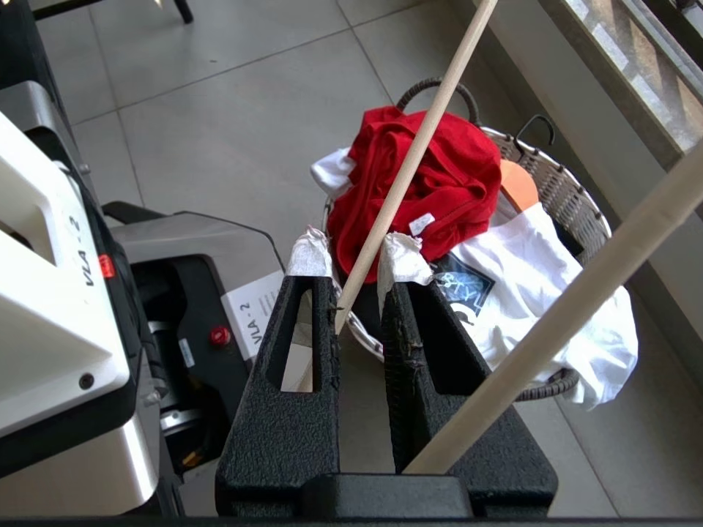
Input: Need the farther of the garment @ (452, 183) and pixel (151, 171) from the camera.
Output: pixel (151, 171)
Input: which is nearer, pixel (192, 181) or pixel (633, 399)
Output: pixel (633, 399)
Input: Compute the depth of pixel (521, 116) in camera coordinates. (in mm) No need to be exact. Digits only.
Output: 1059
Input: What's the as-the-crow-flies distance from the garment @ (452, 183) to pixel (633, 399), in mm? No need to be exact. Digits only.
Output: 580
